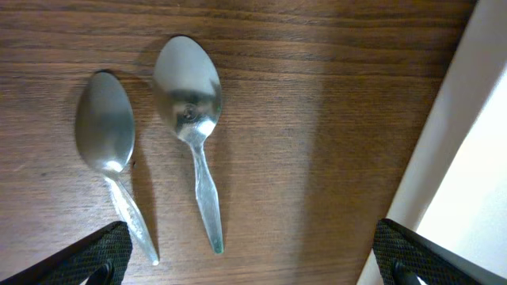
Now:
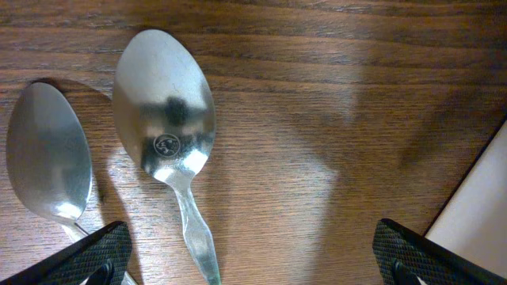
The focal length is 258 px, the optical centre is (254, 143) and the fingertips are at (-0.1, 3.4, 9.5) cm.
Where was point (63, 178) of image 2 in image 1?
[113, 142]
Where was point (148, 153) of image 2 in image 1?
[174, 122]
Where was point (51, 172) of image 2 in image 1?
[105, 138]
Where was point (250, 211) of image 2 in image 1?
[247, 178]
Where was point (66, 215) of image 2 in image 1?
[112, 169]
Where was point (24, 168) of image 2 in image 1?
[86, 135]
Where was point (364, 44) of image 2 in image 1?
[323, 46]
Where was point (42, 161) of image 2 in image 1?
[100, 131]
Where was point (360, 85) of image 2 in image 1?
[324, 76]
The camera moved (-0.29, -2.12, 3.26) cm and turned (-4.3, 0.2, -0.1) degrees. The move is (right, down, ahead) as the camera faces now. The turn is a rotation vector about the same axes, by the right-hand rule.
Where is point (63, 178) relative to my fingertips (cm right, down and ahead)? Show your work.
In image 1: (113, 142)
Lens distortion: small
Without the rotation = (113, 142) rotated by (4.3, -0.2, 0.1) degrees = (111, 122)
Shift in y = 122 - 178 = -56 px
Pixels from centre = 122 - 143 = -21 px
Depth = (focal length * move down - pixels from centre * move ahead) / shift = (258 * (-2.12) - (-21) * 3.26) / (-56) = (-546.96 - (-68.46)) / (-56) = -478.5 / (-56) = 8.5 cm
Right of the camera = (x - centre x) * depth / focal length = (63 - 254) * 8.5 / 258 = -6.3 cm
Down from the camera = (y - centre y) * depth / focal length = (178 - 143) * 8.5 / 258 = 1.2 cm
From the fingertips = (right, down, depth) - fingertips = (-6.3, 1.2, 8.5) - (-0.1, 3.4, 9.5) = (-6.2, -2.2, -1.0) cm
Between the fingers? no
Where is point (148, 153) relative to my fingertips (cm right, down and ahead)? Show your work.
In image 1: (174, 122)
Lens distortion: small
Without the rotation = (174, 122) rotated by (4.3, -0.2, 0.1) degrees = (172, 102)
Shift in y = 102 - 153 = -51 px
Pixels from centre = 102 - 143 = -41 px
Depth = (focal length * move down - pixels from centre * move ahead) / shift = (258 * (-2.12) - (-41) * 3.26) / (-51) = (-546.96 - (-133.66)) / (-51) = -413.3 / (-51) = 8.1 cm
Right of the camera = (x - centre x) * depth / focal length = (148 - 254) * 8.1 / 258 = -3.3 cm
Down from the camera = (y - centre y) * depth / focal length = (153 - 143) * 8.1 / 258 = 0.3 cm
From the fingertips = (right, down, depth) - fingertips = (-3.3, 0.3, 8.1) - (-0.1, 3.4, 9.5) = (-3.2, -3.1, -1.4) cm
Between the fingers? no
